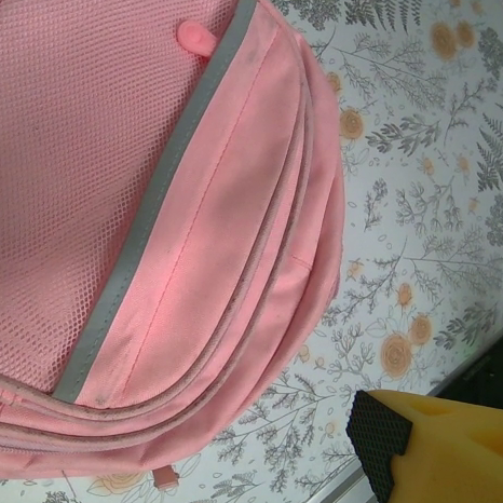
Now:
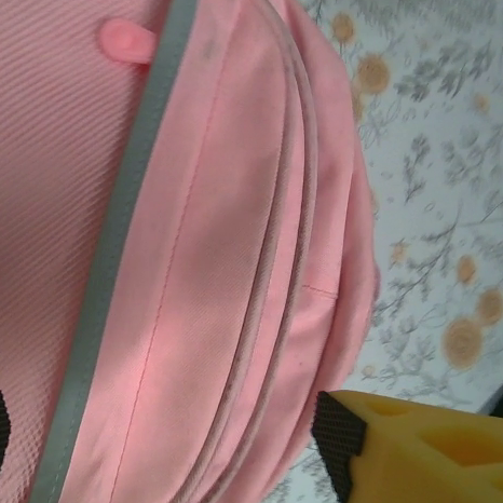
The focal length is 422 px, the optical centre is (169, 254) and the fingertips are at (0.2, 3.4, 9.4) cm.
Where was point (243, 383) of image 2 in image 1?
[241, 305]
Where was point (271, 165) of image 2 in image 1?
[284, 145]
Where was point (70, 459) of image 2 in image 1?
[108, 330]
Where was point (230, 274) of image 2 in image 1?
[244, 217]
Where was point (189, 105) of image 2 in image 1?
[232, 92]
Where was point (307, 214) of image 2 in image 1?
[299, 195]
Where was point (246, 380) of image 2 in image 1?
[242, 306]
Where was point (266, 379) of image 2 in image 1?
[253, 316]
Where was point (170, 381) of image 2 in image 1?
[189, 288]
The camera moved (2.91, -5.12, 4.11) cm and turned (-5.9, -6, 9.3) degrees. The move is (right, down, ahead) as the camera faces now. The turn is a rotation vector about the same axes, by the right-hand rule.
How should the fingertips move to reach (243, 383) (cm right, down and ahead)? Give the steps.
Match in image 1: (241, 305)
Lens distortion: small
With the camera's turn undone = (241, 305) rotated by (5.9, 6, -9.3) degrees = (291, 246)
Parallax in y = 246 − 383 = -137 px
Pixels from centre = 246 − 254 = -8 px
Depth = (focal length × move down − pixels from centre × move ahead) ÷ parallax = (422 × (-5.12) − (-8) × 4.11) ÷ (-137) = (-2160.64 − (-32.88)) ÷ (-137) = -2127.76 ÷ (-137) = 15.5 cm
Right of the camera = (x − centre x) × depth ÷ focal length = (243 − 169) × 15.5 ÷ 422 = 2.7 cm
Down from the camera = (y − centre y) × depth ÷ focal length = (383 − 254) × 15.5 ÷ 422 = 4.7 cm
From the fingertips = (right, down, depth) − fingertips = (2.7, 4.7, 15.5) − (0.2, 3.4, 9.4) = (2.5, 1.3, 6.1) cm
If I closed now, would that point be between the fingertips? no
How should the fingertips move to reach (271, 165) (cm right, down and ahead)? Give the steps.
Match in image 1: (284, 145)
Lens distortion: small
With the camera's turn undone = (284, 145) rotated by (5.9, 6, -9.3) degrees = (314, 70)
Parallax in y = 70 − 165 = -95 px
Pixels from centre = 70 − 254 = -184 px
Depth = (focal length × move down − pixels from centre × move ahead) ÷ parallax = (422 × (-5.12) − (-184) × 4.11) ÷ (-95) = (-2160.64 − (-756.24)) ÷ (-95) = -1404.4 ÷ (-95) = 14.8 cm
Right of the camera = (x − centre x) × depth ÷ focal length = (271 − 169) × 14.8 ÷ 422 = 3.6 cm
Down from the camera = (y − centre y) × depth ÷ focal length = (165 − 254) × 14.8 ÷ 422 = -3.1 cm
From the fingertips = (right, down, depth) − fingertips = (3.6, -3.1, 14.8) − (0.2, 3.4, 9.4) = (3.4, -6.5, 5.4) cm
If I closed now, would that point be between the fingertips? no
